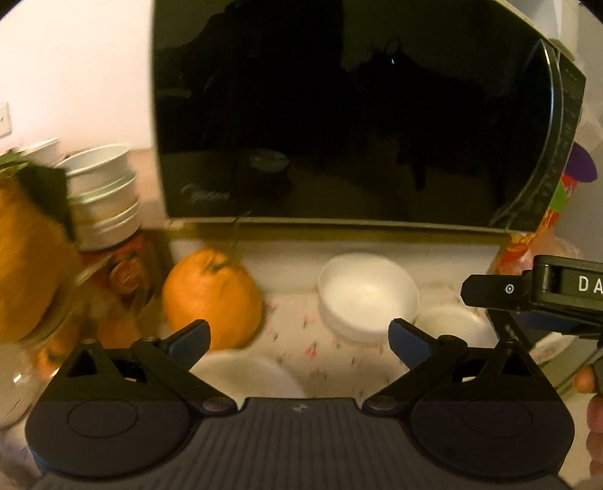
more remote of the biggest white bowl located at (245, 371) and pixel (224, 59) ... the biggest white bowl located at (245, 371)
depth at the big orange citrus fruit located at (213, 302) ... 21.8 cm
measured depth of the flowered tabletop located at (302, 332) ... 29.4 cm
shallower of pixel (247, 264) and pixel (362, 222) ... pixel (362, 222)
lens-to-pixel (232, 286) distance ... 22.8 cm
camera-to-pixel (67, 254) distance ... 15.0 cm
depth of pixel (435, 359) ... 7.7 cm
